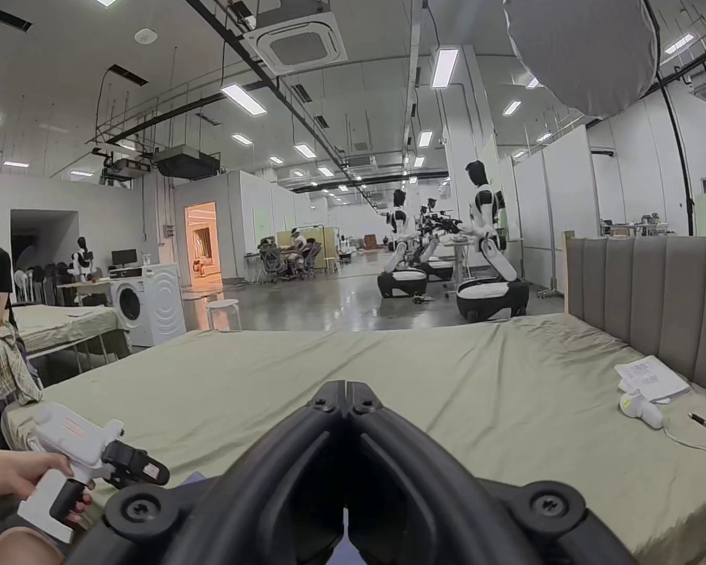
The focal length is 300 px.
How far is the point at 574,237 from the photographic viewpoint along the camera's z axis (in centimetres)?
106.2

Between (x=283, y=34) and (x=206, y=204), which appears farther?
(x=206, y=204)

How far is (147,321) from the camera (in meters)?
2.529

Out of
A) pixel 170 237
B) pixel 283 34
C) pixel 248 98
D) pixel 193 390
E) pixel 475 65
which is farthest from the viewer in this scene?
pixel 170 237

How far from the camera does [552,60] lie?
924 mm

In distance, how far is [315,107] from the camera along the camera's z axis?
7640 millimetres

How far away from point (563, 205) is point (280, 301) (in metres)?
4.550

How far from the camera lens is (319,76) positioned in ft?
21.089

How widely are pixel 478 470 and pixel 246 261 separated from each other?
26.216ft

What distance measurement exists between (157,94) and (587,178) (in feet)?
29.079

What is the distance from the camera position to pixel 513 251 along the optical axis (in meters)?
4.560

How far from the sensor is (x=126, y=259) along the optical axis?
6.308m

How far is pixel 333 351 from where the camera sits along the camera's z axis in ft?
3.659

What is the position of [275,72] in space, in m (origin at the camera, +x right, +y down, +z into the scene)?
(-1.035, -2.824, 3.248)

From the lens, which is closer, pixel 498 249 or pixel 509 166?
pixel 498 249

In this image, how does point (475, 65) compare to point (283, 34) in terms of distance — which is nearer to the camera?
point (283, 34)

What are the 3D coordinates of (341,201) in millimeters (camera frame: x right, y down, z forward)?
(-345, -2407, 8643)

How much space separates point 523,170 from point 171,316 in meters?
4.967

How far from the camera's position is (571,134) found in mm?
2212

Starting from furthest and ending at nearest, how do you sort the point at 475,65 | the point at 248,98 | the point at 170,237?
the point at 170,237 → the point at 475,65 → the point at 248,98

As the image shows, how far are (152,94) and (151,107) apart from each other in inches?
22.55

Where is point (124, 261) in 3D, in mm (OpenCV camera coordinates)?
(-5962, -435, 6230)

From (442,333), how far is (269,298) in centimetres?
472.4
